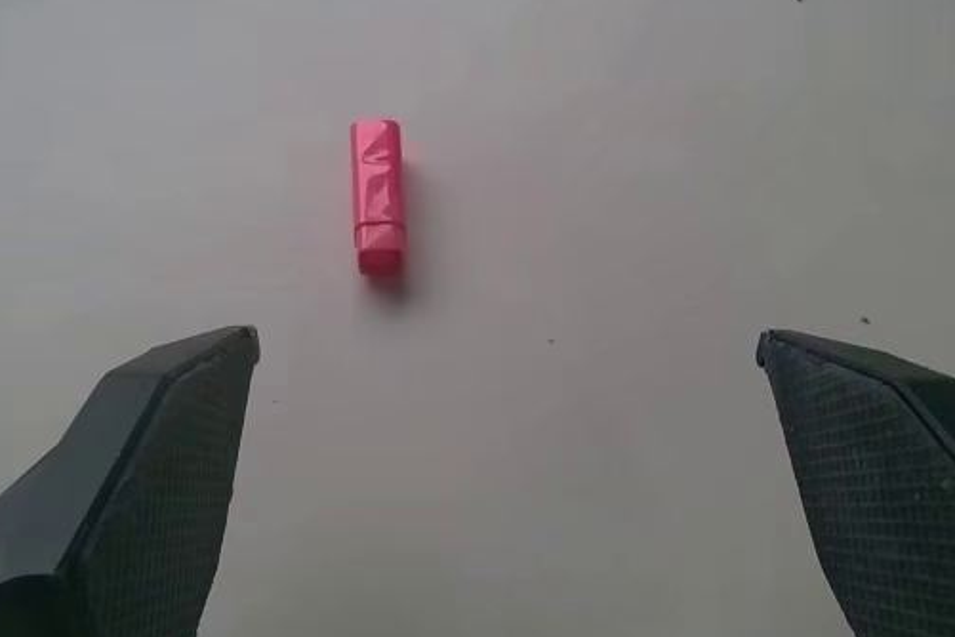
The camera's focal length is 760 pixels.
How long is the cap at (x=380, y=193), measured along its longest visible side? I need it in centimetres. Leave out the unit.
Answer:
3.3
